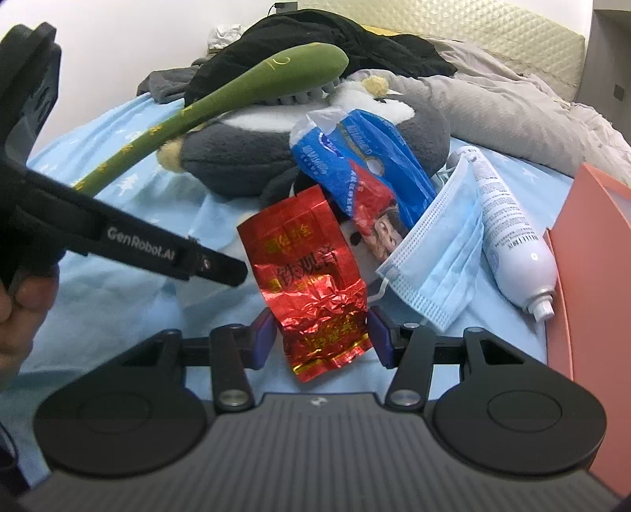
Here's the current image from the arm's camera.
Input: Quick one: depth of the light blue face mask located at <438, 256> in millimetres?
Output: 195 millimeters
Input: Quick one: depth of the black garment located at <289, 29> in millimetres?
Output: 437 millimeters
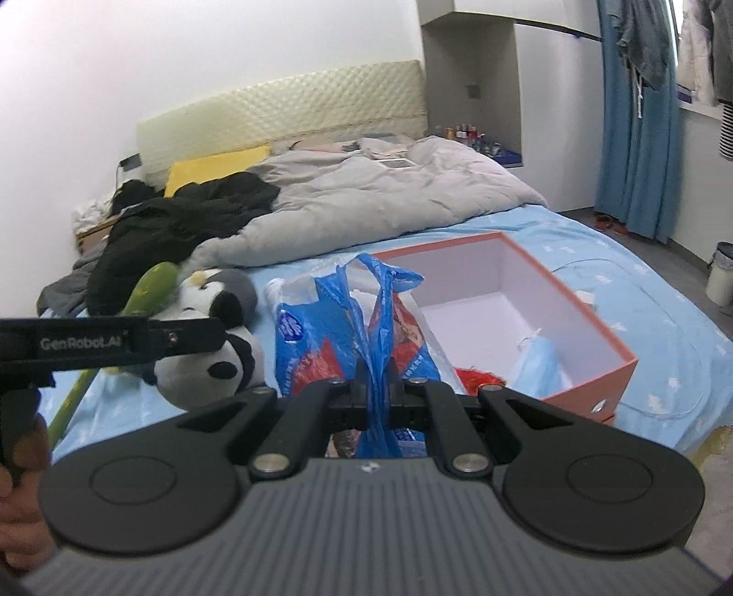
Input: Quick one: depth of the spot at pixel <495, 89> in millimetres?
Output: 1759 millimeters
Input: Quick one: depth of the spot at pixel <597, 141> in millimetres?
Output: 1774 millimeters
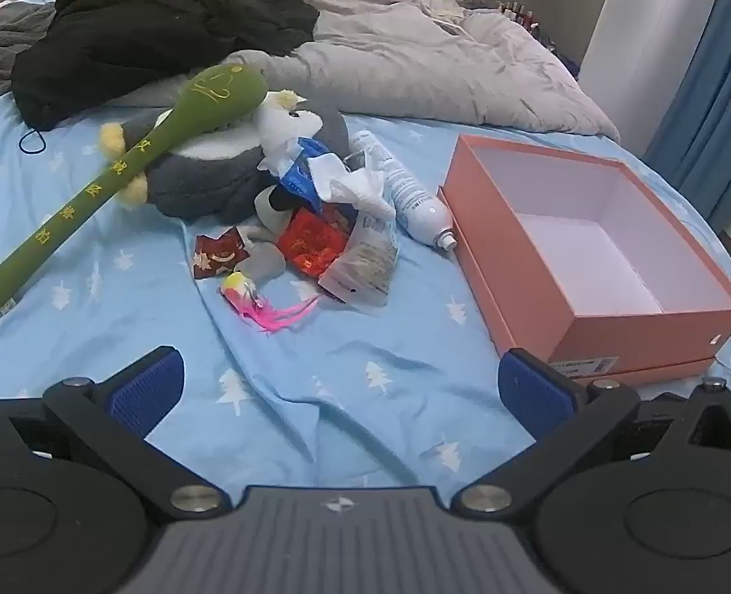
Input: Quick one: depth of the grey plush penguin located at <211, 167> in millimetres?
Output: 517 millimeters
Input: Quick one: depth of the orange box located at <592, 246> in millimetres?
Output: 706 millimeters
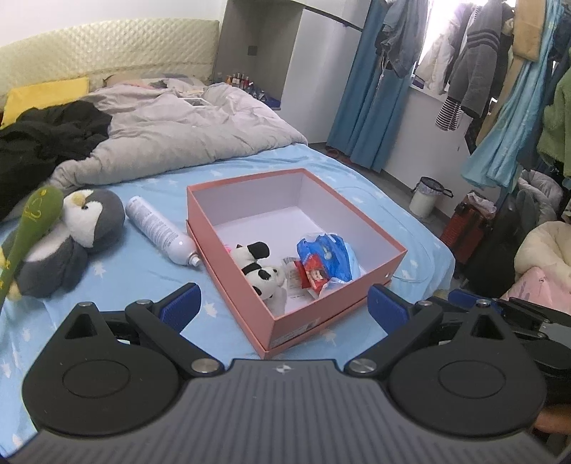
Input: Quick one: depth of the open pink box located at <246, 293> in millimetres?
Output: 359 millimeters
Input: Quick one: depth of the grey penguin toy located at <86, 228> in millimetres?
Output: 397 millimeters
